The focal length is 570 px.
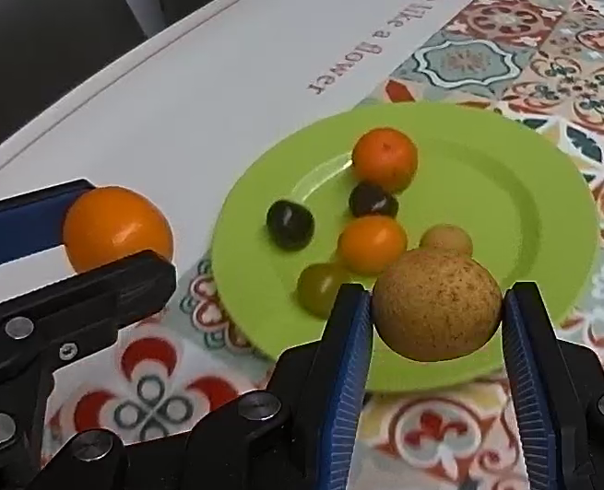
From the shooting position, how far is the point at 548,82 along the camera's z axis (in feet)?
1.335

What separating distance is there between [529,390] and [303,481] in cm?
4.0

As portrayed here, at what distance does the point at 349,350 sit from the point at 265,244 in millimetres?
236

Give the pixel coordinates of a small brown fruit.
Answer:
(448, 240)

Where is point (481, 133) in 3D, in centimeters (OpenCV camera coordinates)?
(11.7, -7.3, 35.4)

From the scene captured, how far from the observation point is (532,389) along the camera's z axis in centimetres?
8.4

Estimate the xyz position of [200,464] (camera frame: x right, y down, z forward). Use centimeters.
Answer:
(-1.5, 3.1, 7.5)

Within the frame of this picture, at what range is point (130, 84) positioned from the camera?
1.752ft

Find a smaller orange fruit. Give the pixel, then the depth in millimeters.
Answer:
(372,242), 295 millimeters

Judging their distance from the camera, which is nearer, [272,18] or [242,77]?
[242,77]

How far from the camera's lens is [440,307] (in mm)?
109

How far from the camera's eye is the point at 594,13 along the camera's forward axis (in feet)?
1.556

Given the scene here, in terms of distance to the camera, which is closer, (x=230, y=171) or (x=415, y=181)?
(x=415, y=181)

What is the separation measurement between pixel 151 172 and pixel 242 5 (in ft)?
0.960

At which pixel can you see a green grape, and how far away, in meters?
[319,284], 0.285 meters

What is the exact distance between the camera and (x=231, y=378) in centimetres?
29.0

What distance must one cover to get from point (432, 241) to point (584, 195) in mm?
95

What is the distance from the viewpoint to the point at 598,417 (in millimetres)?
73

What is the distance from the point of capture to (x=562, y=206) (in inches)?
11.66

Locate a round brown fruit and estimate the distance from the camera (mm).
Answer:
(436,307), 109 mm

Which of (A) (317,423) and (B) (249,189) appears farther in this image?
(B) (249,189)
